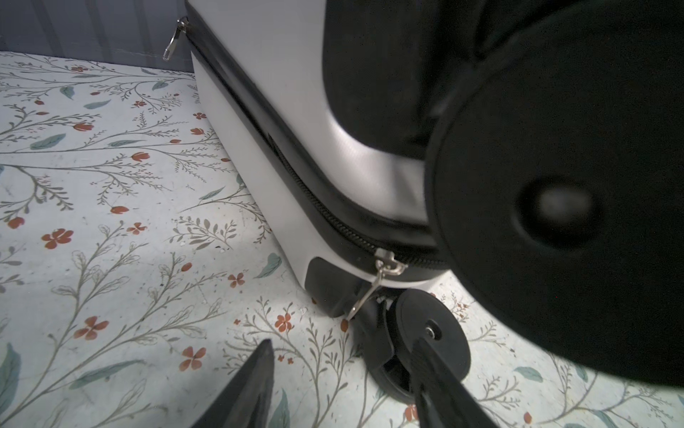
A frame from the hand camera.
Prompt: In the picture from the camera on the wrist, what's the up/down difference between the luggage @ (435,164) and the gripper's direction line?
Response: Nudge it 7 cm up.

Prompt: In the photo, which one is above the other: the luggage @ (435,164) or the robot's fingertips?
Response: The luggage @ (435,164) appears above the robot's fingertips in the photo.

